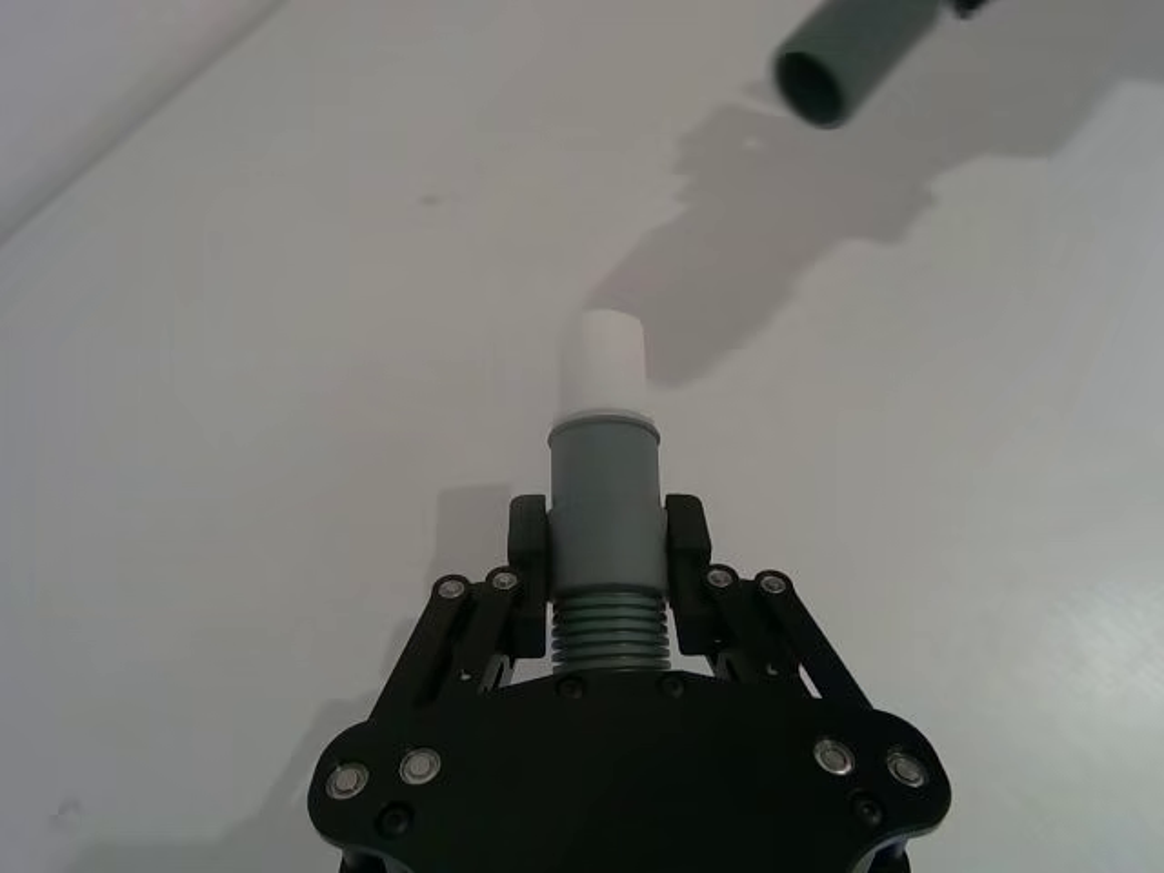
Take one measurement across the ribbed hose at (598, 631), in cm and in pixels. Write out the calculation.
True span ≈ 2.2 cm
Opposite edges: (553, 632), (666, 630)
Span in pixels = √((666 − 553)² + (632 − 630)²) = 113 px
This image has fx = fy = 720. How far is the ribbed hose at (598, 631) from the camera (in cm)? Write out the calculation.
Distance from the camera = focal length × true span / span in pixels = 720 × 2.2 / 113 = 14.0 cm
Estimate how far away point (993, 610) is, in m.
0.224
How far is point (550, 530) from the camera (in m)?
0.153
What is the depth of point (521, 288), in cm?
28.3
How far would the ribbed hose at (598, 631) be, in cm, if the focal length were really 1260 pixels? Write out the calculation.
Distance from the camera = focal length × true span / span in pixels = 1260 × 2.2 / 113 = 24.5 cm
